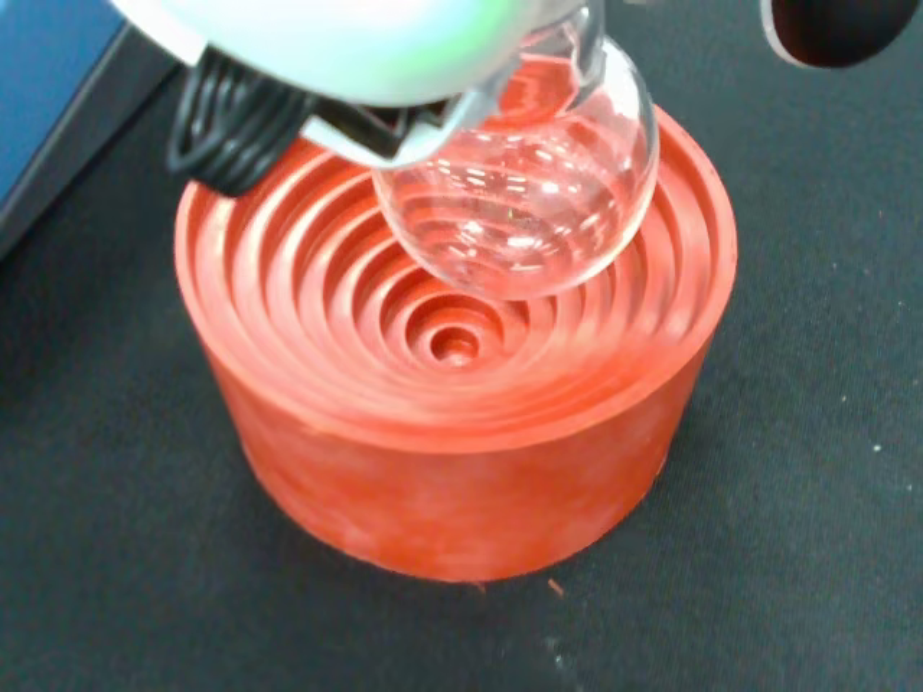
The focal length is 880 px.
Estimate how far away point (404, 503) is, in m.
0.14
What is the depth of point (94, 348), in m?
0.19
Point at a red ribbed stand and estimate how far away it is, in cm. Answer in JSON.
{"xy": [450, 436], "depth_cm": 12.7}
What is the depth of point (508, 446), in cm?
12.5
